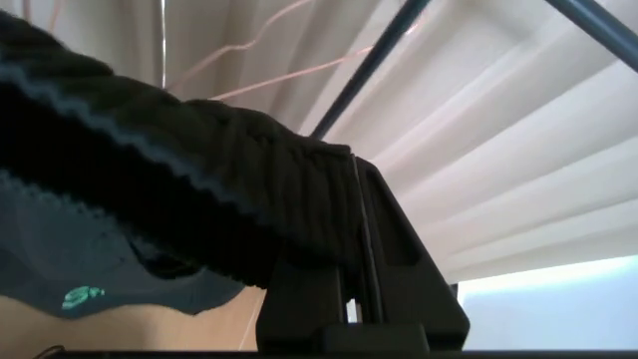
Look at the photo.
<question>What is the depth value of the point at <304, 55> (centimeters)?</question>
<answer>about 75.7 centimeters</answer>
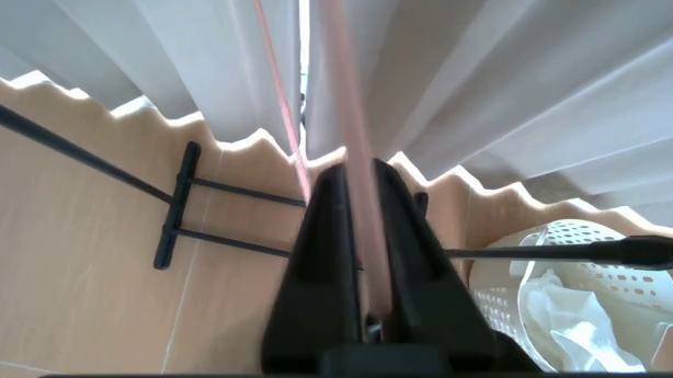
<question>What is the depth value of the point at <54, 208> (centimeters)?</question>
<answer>about 110.2 centimeters</answer>
